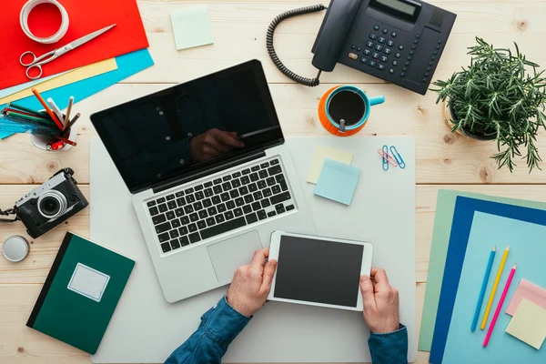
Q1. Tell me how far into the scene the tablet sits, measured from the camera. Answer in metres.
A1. 1.22

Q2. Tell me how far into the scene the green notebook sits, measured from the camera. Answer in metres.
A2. 1.25

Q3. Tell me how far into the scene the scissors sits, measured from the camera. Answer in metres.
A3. 1.26

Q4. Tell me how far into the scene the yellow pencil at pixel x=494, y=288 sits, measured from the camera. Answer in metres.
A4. 1.26

